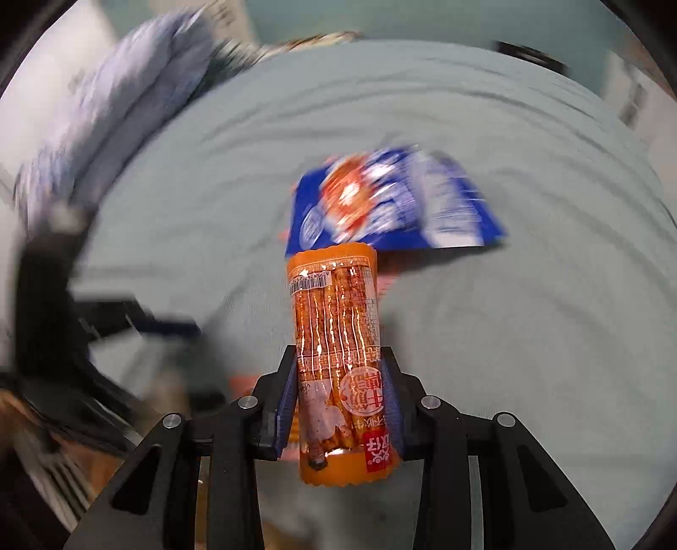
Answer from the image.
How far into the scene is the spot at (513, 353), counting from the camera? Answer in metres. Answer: 0.139 metres
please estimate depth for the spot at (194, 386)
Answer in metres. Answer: 0.175 metres
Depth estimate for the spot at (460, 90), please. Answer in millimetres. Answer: 285 millimetres
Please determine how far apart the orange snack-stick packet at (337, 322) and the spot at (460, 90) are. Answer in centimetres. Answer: 41.4 centimetres
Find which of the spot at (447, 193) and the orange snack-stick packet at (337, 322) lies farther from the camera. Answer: the spot at (447, 193)
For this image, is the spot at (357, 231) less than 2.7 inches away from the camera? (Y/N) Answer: N
